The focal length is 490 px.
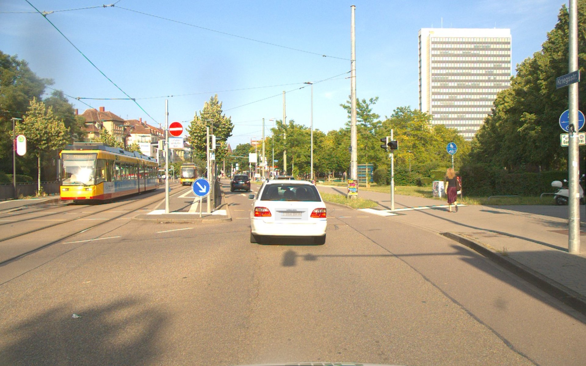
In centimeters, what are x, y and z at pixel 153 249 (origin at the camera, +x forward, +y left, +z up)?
(1035, 303, -138)

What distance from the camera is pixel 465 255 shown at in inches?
377

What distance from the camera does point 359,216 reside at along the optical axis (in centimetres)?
1864

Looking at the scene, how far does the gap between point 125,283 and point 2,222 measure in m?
12.2

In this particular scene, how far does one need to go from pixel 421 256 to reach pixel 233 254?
3704 mm

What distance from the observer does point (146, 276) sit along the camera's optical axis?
752cm

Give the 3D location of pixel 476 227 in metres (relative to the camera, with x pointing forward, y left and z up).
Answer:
(12.54, -4.55, -1.14)

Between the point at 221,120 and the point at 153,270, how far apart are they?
26.4 metres

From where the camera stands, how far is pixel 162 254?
956cm

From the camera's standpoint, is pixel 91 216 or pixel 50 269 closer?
pixel 50 269

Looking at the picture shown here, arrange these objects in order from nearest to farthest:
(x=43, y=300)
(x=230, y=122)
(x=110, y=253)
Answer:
(x=43, y=300), (x=110, y=253), (x=230, y=122)

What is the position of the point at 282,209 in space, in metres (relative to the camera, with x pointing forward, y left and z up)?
(11.13, 0.35, -0.62)

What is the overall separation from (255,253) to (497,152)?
202ft

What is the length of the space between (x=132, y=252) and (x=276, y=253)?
2.89 metres

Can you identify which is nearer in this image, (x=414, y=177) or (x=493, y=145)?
(x=414, y=177)

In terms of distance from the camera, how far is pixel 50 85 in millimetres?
51125

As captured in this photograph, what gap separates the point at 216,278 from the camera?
7.39 metres

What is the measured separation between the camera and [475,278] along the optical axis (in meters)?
7.50

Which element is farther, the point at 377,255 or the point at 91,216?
the point at 91,216

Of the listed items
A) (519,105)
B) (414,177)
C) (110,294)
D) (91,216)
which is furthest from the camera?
(414,177)

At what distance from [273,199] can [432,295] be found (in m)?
4.64

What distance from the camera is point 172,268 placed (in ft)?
26.4

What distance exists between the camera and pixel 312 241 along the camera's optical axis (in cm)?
1155
